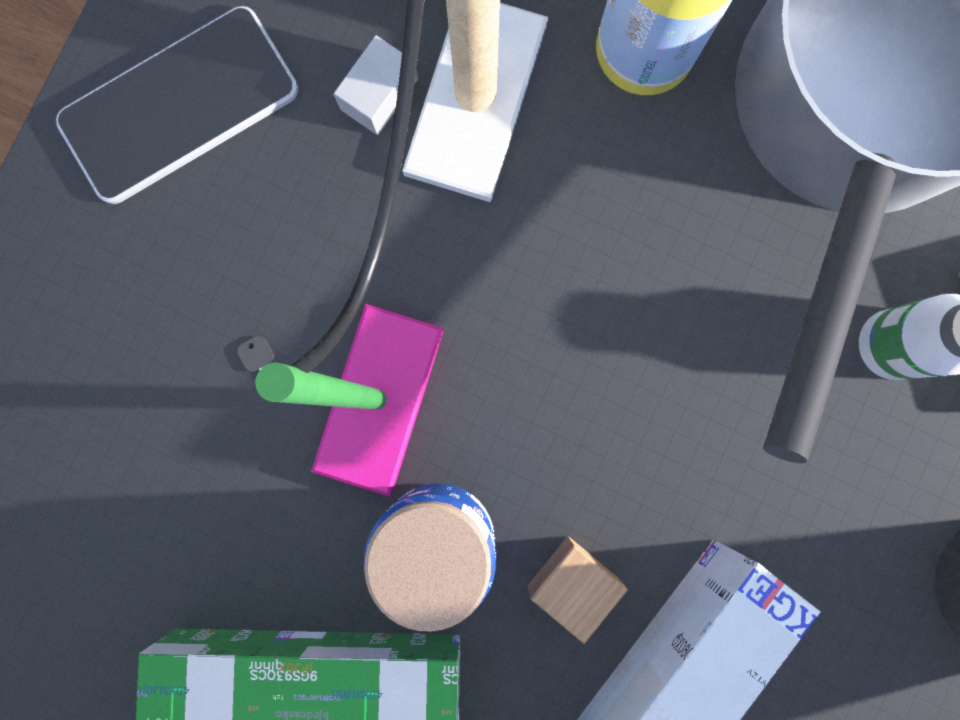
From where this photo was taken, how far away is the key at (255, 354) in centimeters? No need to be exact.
54 centimetres
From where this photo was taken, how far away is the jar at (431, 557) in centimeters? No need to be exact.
43 centimetres
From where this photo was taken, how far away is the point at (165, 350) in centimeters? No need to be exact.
54 centimetres
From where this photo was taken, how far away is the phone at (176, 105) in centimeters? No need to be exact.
55 centimetres
